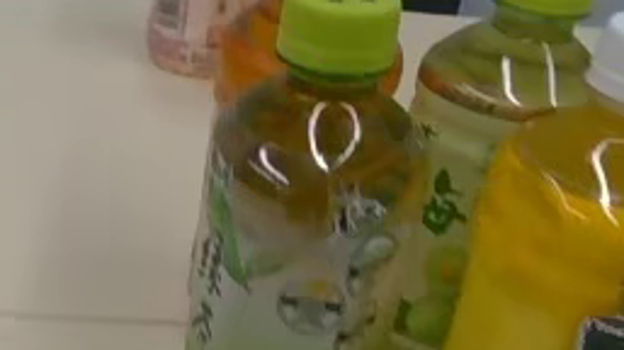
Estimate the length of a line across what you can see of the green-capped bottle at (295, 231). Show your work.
Actual size ~ 5.6 cm
Edge pixels: (201, 216), (405, 250)
Apparent size = sqrt((405 - 201)**2 + (250 - 216)**2) = 207 px
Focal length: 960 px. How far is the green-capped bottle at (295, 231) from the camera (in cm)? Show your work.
Distance = focal length * actual size / apparent size = 960 * 5.6 / 207 = 26.0 cm
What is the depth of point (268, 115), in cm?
24.6
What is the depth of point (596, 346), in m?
0.10
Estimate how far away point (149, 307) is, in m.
0.38
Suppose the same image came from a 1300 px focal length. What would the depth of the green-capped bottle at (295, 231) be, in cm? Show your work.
Distance = focal length * actual size / apparent size = 1300 * 5.6 / 207 = 35.2 cm
